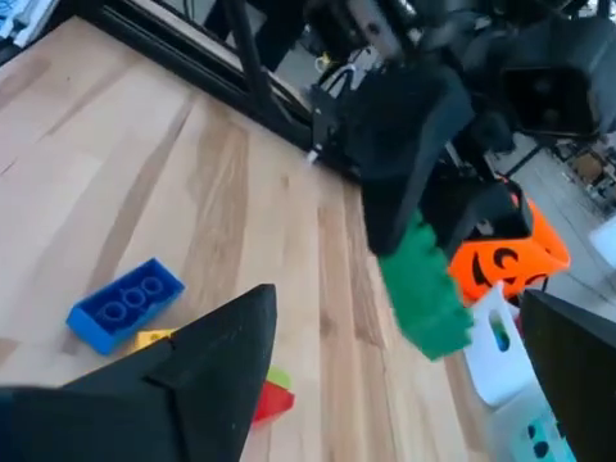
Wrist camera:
How much is the width of the blue brick?
A. 17 cm
B. 6 cm
C. 10 cm
D. 3 cm
D
For this image, determine the depth of the blue brick.
A. 26 cm
B. 16 cm
A
